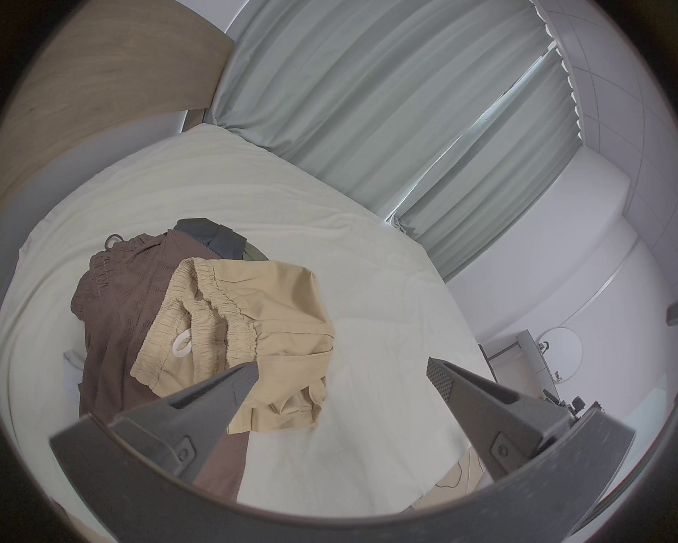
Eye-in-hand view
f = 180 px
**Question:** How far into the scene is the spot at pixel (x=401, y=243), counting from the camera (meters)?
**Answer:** 1.279 meters.

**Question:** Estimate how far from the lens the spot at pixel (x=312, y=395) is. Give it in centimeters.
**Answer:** 24.8 centimeters.

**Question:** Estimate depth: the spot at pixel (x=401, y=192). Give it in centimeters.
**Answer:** 128.2 centimeters.

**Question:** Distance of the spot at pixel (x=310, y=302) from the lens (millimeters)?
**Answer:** 299 millimeters.

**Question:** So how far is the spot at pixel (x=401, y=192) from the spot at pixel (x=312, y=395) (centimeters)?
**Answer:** 140.1 centimeters.

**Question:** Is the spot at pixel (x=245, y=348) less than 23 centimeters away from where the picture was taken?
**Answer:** Yes.

